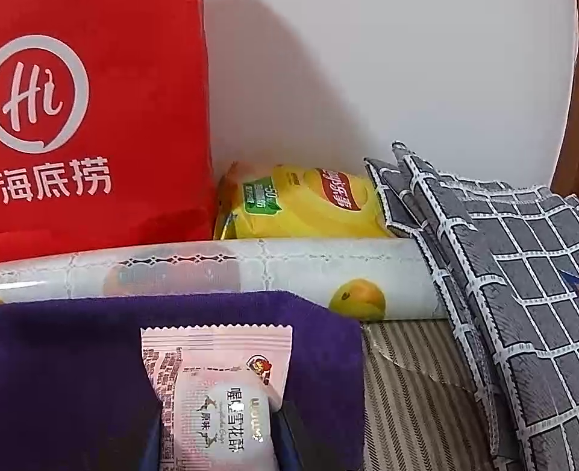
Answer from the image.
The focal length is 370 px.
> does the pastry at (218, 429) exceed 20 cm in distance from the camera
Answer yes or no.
No
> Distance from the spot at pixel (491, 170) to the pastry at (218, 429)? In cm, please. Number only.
44.2
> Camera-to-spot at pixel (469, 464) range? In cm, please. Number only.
16.7
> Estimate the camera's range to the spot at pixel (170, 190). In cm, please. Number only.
23.7
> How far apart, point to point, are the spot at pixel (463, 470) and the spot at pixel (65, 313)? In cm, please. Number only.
25.5
